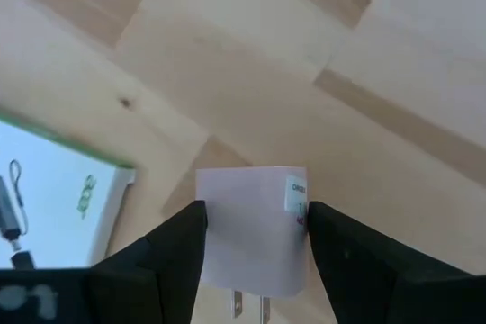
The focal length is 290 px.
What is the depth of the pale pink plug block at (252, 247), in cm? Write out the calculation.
Real size ≈ 4.3 cm
Endpoints: (252, 167), (252, 292)
Size in pixels = 292 - 167 = 125 px
Depth = focal length · real size / size in pixels = 290 · 4.3 / 125 = 10.0 cm
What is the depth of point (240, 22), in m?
0.128
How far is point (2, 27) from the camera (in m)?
0.160
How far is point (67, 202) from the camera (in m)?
0.130
